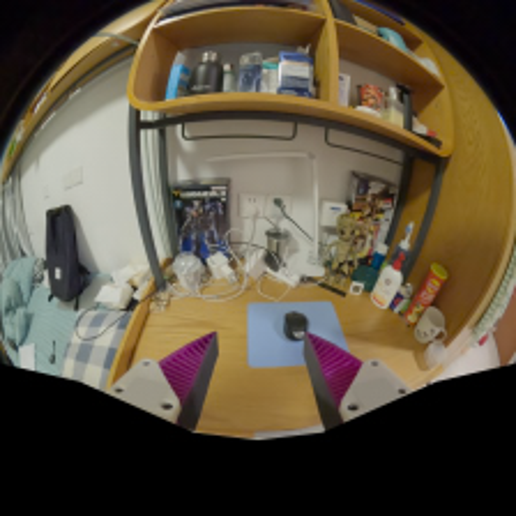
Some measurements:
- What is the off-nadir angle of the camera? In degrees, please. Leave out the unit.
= 54
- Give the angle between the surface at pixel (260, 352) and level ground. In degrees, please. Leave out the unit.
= 1
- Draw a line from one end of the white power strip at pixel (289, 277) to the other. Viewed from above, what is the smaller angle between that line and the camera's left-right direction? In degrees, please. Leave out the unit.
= 39
